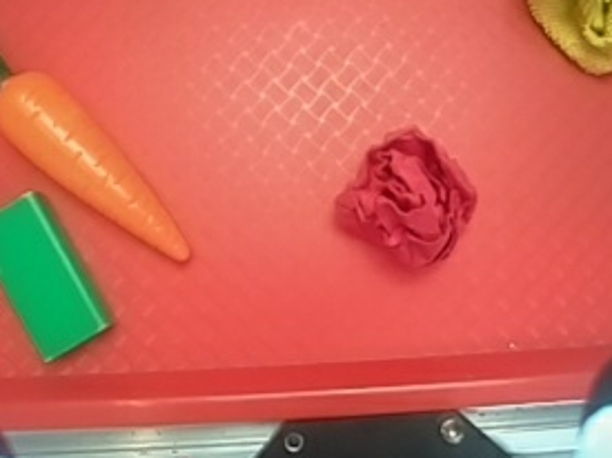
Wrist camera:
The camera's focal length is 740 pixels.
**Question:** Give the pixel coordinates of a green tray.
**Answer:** not in the image

